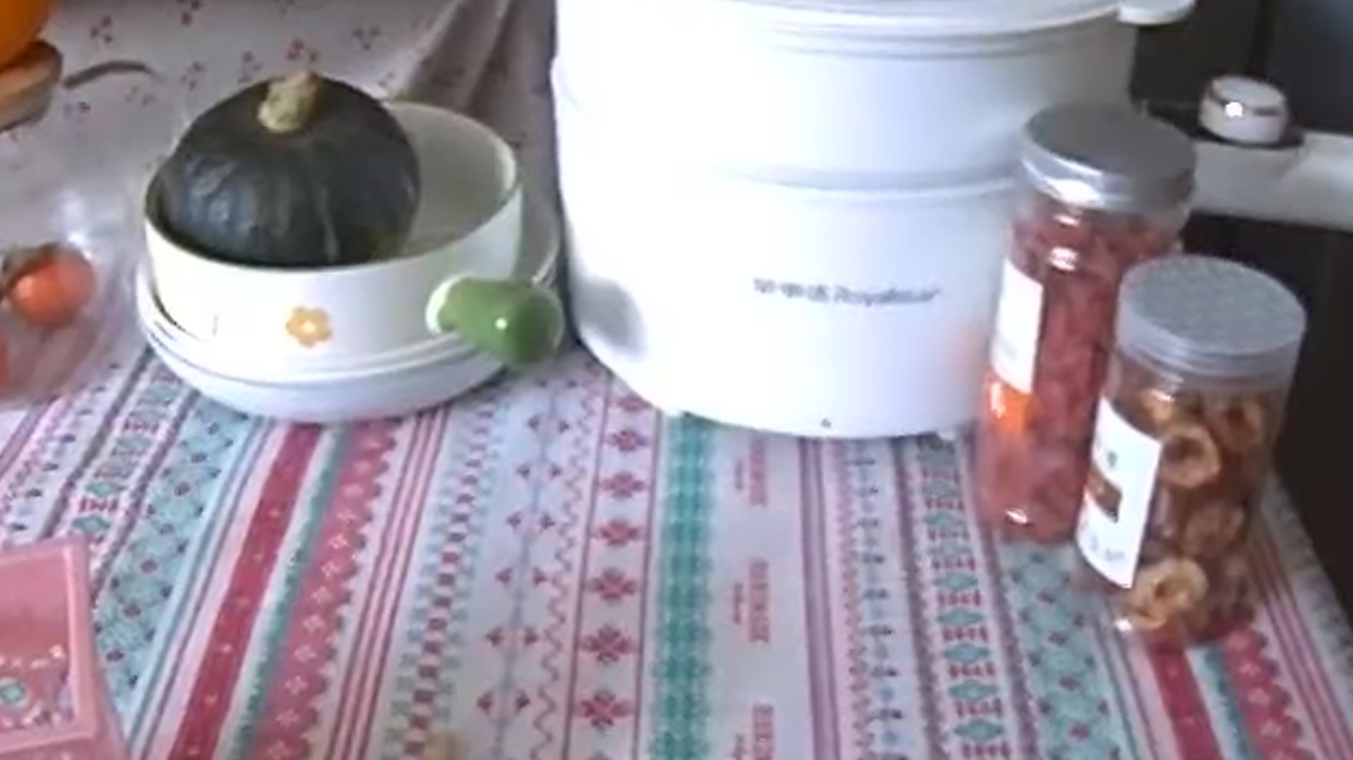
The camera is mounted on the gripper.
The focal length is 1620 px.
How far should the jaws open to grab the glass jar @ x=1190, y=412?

About 5.8 centimeters

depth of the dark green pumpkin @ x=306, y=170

About 57.7 centimeters

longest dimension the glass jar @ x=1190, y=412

About 13.1 centimeters

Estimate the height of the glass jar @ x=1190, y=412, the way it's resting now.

About 12.0 centimeters

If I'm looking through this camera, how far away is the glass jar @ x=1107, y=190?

About 50.8 centimeters

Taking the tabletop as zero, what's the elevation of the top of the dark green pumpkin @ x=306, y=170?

About 12.6 centimeters

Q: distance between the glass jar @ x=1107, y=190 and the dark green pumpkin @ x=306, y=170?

About 29.7 centimeters

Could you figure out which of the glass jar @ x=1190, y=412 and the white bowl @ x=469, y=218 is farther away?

The white bowl

